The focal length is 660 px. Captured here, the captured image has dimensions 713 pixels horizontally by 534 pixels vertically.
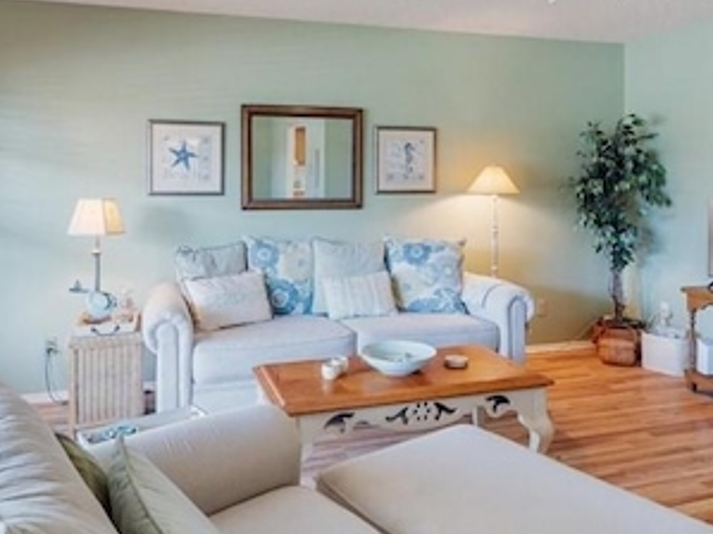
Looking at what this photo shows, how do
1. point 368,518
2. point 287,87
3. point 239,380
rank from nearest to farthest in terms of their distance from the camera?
point 368,518
point 239,380
point 287,87

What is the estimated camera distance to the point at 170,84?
4.00m

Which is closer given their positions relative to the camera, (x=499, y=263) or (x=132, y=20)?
(x=132, y=20)

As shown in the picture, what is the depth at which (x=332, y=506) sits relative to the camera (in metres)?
1.76

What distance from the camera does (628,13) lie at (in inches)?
162

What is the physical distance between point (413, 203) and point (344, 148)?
25.3 inches

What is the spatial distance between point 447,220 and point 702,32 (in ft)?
7.07

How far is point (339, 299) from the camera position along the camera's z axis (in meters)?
3.91

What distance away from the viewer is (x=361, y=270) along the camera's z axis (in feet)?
13.4

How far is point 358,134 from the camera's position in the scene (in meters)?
4.41

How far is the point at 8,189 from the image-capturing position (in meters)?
3.81

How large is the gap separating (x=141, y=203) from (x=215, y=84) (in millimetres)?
882

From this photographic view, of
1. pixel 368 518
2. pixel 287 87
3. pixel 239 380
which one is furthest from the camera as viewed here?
pixel 287 87

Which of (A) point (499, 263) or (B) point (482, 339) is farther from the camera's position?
(A) point (499, 263)

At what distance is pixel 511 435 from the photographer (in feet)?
11.5

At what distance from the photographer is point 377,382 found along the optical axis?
8.88 feet

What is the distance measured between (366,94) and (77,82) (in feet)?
6.04

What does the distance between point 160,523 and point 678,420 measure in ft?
10.8

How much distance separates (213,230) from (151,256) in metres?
0.41

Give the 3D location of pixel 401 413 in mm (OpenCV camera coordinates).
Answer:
(173, 552, 2639)

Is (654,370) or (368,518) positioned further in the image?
(654,370)

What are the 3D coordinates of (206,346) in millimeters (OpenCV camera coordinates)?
(-754, 383, 3363)

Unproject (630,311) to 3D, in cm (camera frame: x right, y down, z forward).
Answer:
(212, 32, 521)
